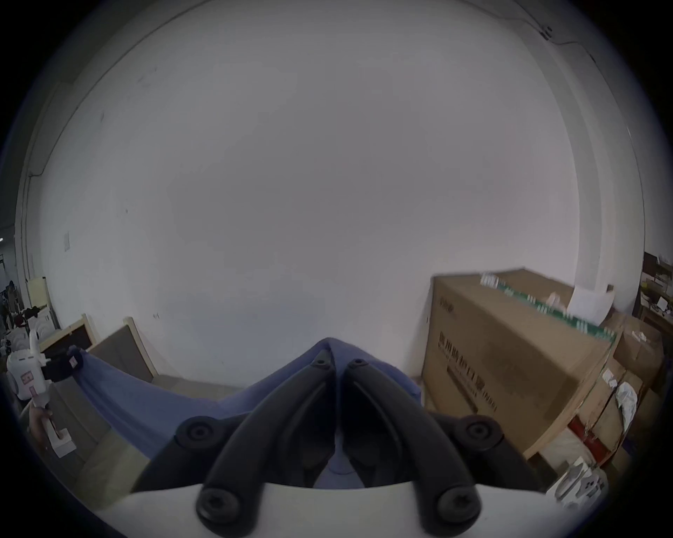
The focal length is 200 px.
measured depth of point (219, 374) ... 0.778 meters.
point (360, 304) → point (485, 285) length ... 0.465 meters.
estimated depth of point (312, 97) ... 0.545 meters.
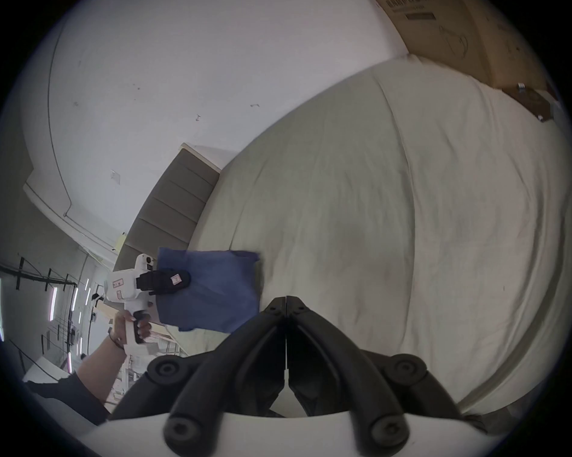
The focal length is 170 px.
measured depth of point (269, 85) ... 0.728 meters.
point (217, 172) → point (204, 181) length ... 0.164 meters.
estimated depth of point (217, 172) ... 1.223 meters.
